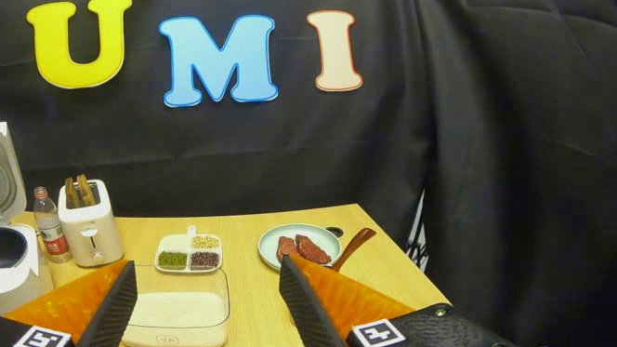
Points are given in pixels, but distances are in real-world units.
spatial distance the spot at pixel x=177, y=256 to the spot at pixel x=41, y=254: 12.4 inches.
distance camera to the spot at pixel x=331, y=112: 37.9 inches.
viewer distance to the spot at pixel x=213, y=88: 31.5 inches.
